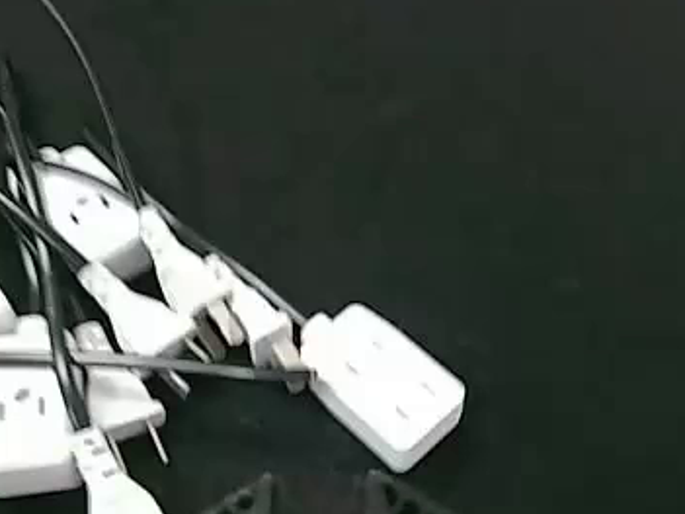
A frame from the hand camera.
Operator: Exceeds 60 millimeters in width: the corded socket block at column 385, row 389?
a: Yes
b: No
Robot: b
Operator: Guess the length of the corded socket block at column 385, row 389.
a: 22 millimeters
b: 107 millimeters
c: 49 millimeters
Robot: c
